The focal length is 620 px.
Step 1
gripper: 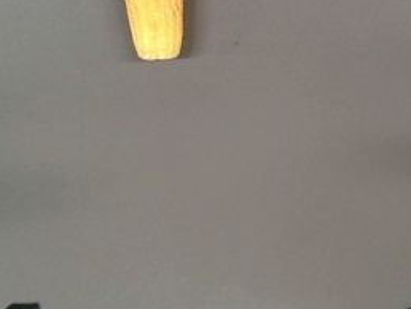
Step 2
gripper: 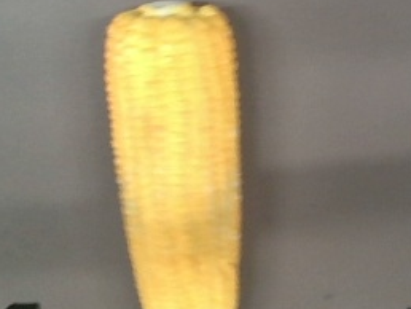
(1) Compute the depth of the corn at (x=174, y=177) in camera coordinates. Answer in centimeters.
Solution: 24.6 cm
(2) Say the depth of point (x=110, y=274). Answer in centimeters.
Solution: 31.3 cm
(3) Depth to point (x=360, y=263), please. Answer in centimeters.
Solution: 30.0 cm
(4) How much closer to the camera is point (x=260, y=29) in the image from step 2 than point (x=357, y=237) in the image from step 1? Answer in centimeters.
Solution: 32.9 cm
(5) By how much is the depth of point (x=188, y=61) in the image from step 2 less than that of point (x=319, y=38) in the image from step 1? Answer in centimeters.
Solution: 29.9 cm
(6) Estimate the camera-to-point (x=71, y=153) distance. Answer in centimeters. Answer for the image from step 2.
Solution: 29.3 cm
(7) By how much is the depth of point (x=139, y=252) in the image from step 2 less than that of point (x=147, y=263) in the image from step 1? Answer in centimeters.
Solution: 36.3 cm
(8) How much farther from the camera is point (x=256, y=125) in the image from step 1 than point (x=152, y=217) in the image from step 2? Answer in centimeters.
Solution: 31.2 cm
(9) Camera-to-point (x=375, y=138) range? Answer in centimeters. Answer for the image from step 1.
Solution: 55.7 cm
